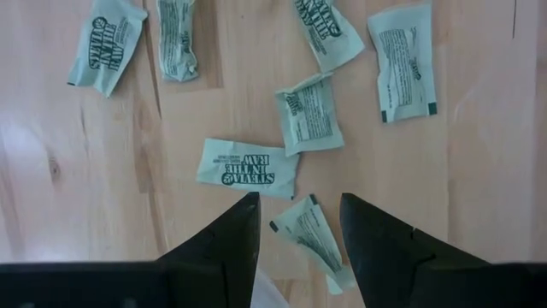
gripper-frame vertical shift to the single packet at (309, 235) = Down: 5.0 cm
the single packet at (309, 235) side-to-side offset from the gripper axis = Right: 1.1 cm
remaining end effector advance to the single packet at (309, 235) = 4.9 cm
